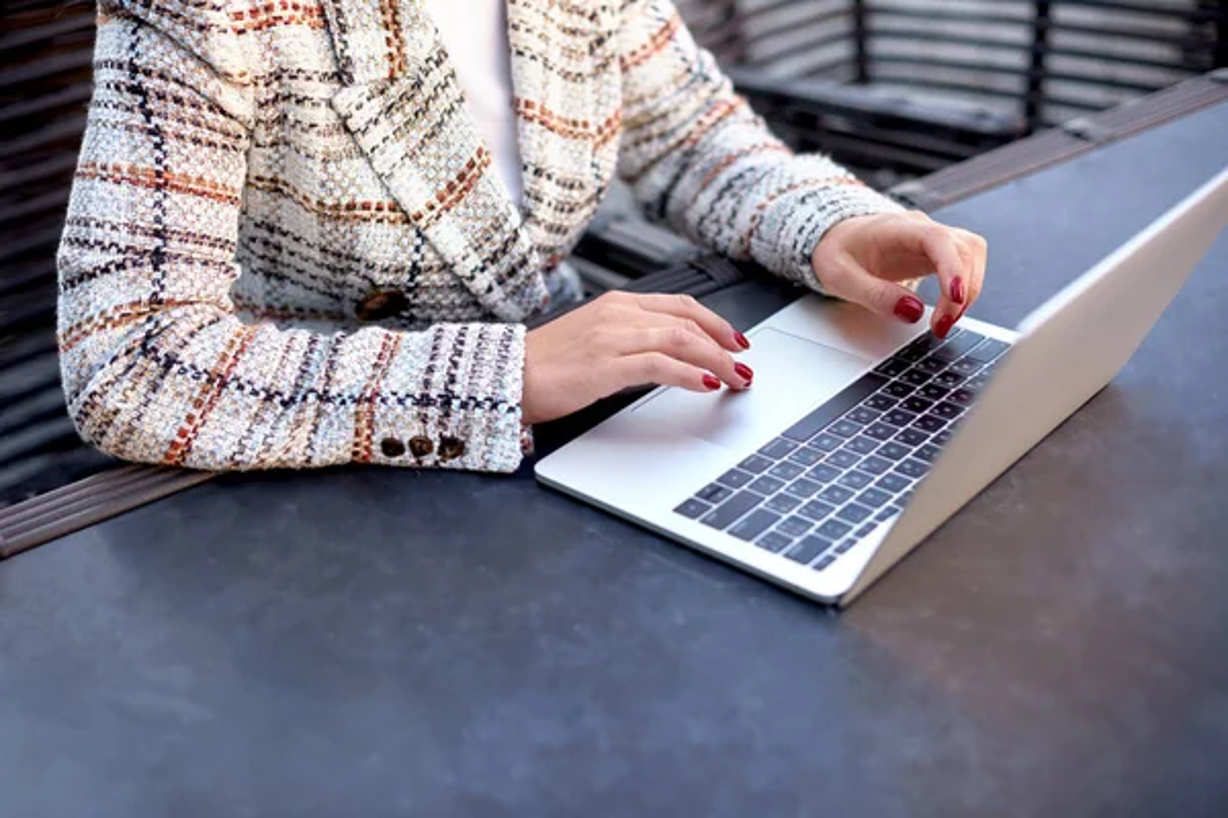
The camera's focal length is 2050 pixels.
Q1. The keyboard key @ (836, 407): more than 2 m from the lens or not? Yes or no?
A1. No.

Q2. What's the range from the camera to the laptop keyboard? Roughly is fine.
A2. Roughly 1.4 m.

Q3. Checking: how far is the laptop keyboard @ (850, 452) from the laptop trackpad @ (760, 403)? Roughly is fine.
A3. Roughly 0.1 m.

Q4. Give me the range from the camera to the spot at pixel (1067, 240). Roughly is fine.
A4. Roughly 1.7 m.

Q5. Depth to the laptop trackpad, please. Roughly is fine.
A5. Roughly 1.4 m.

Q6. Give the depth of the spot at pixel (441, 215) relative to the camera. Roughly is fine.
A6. Roughly 1.6 m.

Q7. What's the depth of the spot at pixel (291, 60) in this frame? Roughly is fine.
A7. Roughly 1.5 m.

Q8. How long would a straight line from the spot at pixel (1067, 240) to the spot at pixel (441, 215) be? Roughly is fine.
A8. Roughly 0.5 m.

